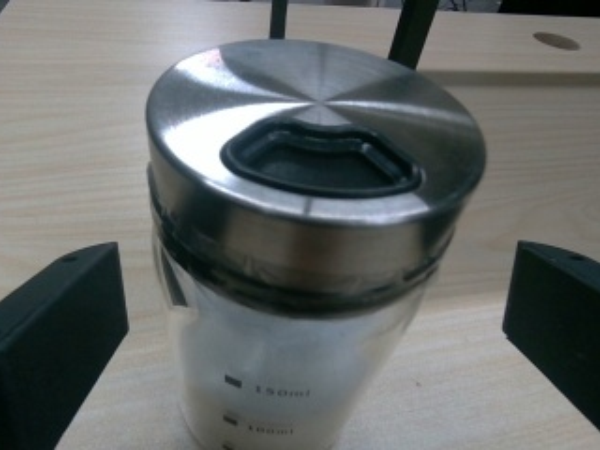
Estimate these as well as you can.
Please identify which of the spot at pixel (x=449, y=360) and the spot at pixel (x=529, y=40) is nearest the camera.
spot at pixel (x=449, y=360)
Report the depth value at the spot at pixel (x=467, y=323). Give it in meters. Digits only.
0.159
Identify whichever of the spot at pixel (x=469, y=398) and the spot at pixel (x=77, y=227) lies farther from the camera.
spot at pixel (x=77, y=227)
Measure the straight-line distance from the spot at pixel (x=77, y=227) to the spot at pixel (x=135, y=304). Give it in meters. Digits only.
0.048
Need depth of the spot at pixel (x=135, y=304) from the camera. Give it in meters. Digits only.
0.144
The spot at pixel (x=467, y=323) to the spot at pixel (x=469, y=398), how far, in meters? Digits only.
0.030
